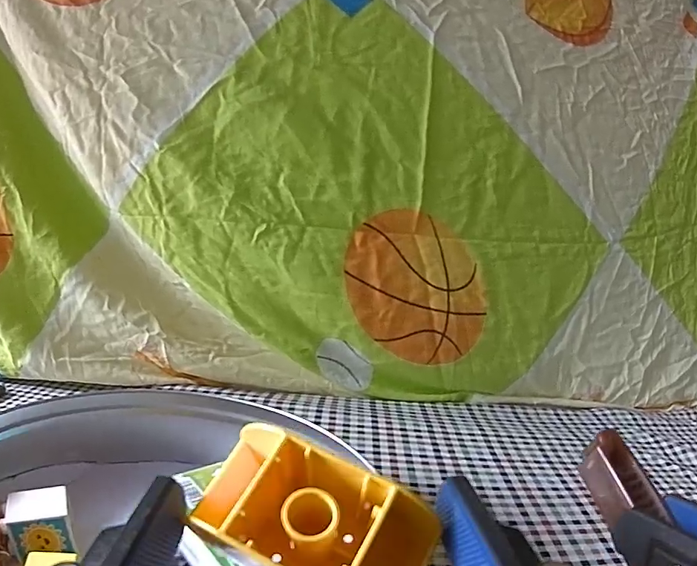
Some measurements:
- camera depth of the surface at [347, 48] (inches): 16.6
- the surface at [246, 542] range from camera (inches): 3.4
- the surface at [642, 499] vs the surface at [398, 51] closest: surface at [642, 499]
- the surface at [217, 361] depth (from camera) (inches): 18.9
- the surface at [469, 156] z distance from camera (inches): 17.6
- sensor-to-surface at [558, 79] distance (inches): 17.6
